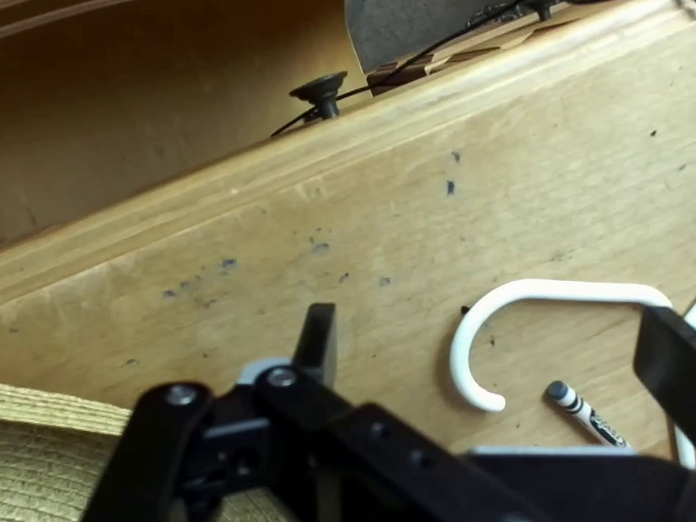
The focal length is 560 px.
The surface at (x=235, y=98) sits 52.1cm from the camera.
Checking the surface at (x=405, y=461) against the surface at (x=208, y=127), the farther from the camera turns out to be the surface at (x=208, y=127).
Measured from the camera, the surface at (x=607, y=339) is 24.0cm away.
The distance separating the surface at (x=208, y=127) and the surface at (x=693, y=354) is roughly 47.4cm.
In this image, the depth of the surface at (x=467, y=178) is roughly 20.9cm.
